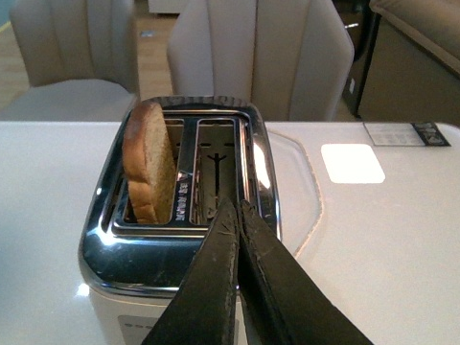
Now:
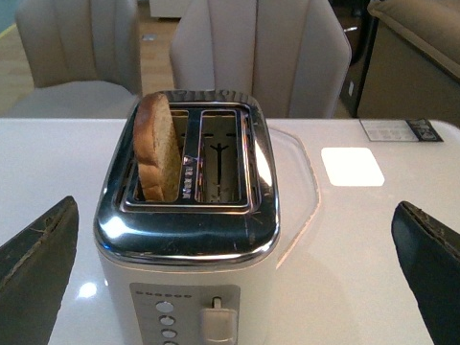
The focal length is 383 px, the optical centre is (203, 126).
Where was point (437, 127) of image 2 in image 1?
[444, 131]
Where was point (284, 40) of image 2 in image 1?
[284, 39]
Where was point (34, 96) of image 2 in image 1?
[30, 94]
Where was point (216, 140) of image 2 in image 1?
[213, 150]
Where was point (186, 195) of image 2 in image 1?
[180, 216]
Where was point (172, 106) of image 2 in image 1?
[166, 115]
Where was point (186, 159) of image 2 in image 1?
[180, 174]
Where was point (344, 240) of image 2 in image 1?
[348, 252]
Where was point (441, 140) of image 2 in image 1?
[448, 144]
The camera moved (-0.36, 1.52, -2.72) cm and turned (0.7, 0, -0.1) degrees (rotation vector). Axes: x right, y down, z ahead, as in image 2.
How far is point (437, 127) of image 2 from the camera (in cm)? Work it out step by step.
Same point in image 1: (444, 131)
Lens distortion: small
Corrected for the turn = (444, 131) rotated by (-0.7, 0, 0.1) degrees = (444, 136)
Disparity in y = 136 − 127 = 9 px, too small to triangulate
Estimated depth ≈ 73.8 cm
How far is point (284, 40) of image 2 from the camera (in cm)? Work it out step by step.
Same point in image 1: (284, 39)
Lens distortion: small
Corrected for the turn = (284, 39) rotated by (-0.7, 0, 0.1) degrees = (284, 44)
Disparity in y = 44 − 40 = 4 px, too small to triangulate
Estimated depth ≈ 108.0 cm
